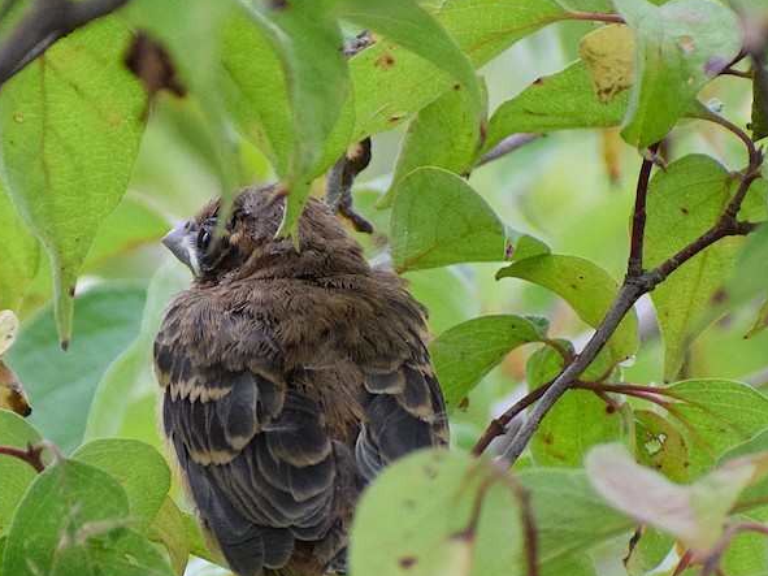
- the green leaf at x=68, y=146 range from camera: 66.5 centimeters
